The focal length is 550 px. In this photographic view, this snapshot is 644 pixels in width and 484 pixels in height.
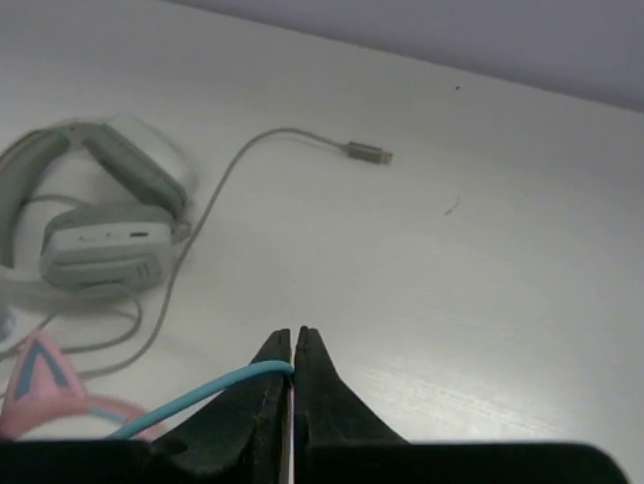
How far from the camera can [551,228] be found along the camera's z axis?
549mm

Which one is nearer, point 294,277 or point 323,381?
point 323,381

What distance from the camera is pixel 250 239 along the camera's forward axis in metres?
0.543

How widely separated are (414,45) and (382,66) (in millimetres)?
44

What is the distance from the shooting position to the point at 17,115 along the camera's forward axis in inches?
24.20

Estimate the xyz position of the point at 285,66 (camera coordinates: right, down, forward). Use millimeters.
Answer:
(-42, -202, 648)

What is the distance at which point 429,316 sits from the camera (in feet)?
1.661

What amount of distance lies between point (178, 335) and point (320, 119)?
10.95 inches

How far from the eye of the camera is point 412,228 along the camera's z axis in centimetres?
54.9

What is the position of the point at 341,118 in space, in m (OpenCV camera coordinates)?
(0.021, -0.135, 0.613)

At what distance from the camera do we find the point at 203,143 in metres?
0.597

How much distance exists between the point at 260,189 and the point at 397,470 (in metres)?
0.547

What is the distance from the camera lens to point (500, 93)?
630 mm

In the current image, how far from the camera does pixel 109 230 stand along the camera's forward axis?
0.447 metres

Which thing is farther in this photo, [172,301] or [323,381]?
[172,301]

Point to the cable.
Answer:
(235, 378)

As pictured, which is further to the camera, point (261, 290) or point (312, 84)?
point (312, 84)

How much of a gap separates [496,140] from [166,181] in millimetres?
347
